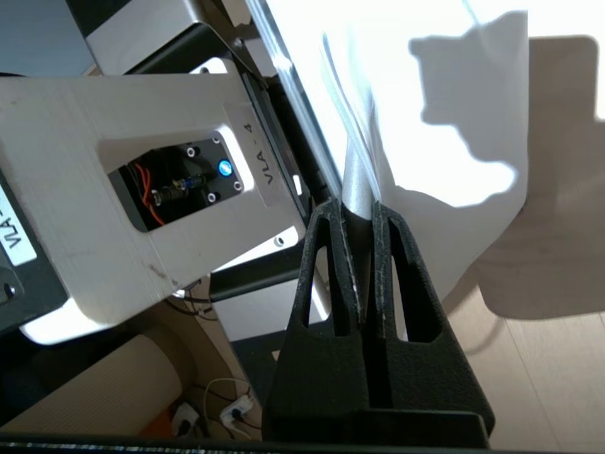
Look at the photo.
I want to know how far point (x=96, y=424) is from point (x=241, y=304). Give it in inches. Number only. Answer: 45.6
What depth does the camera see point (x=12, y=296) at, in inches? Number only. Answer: 8.0
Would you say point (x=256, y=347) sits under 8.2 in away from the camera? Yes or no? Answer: no
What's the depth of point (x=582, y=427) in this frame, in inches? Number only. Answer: 39.3
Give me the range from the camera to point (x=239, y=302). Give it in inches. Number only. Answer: 18.0
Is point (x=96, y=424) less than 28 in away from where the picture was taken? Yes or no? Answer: no
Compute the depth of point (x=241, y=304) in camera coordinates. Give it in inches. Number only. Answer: 17.9
